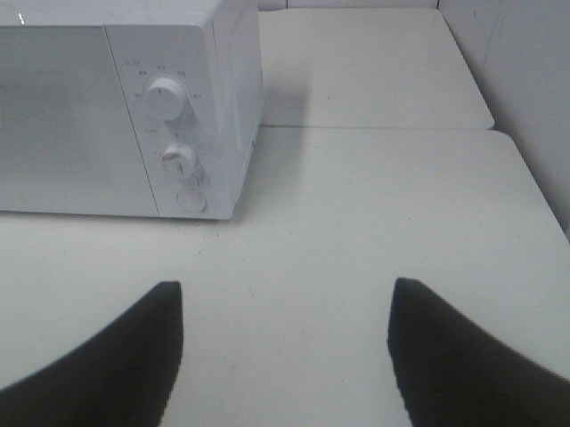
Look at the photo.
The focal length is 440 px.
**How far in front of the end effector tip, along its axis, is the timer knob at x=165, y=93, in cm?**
That'd be 33.6 centimetres.

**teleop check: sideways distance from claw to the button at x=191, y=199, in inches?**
Approximately 4.1 inches to the left.

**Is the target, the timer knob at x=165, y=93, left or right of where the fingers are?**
Easy: left.

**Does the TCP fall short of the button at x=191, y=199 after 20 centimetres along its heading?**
Yep.

